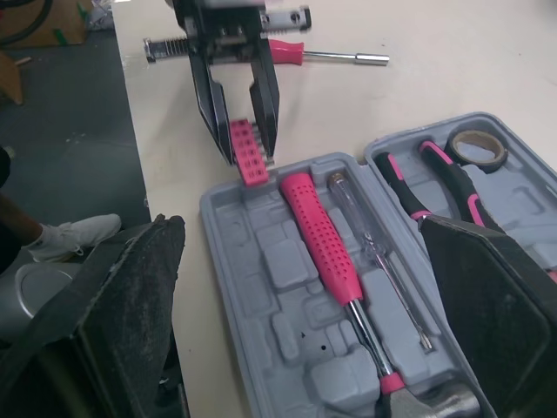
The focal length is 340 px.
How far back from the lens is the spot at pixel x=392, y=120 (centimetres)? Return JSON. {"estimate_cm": 29.2}
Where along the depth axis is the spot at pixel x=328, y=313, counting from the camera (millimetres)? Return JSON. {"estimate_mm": 198}
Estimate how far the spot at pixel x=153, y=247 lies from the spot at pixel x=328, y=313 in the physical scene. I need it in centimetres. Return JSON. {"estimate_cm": 14.3}
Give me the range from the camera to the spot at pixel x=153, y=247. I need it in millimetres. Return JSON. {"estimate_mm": 77}
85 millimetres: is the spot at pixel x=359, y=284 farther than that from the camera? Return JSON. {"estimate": true}
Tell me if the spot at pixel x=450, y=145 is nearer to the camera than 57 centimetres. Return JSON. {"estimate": true}
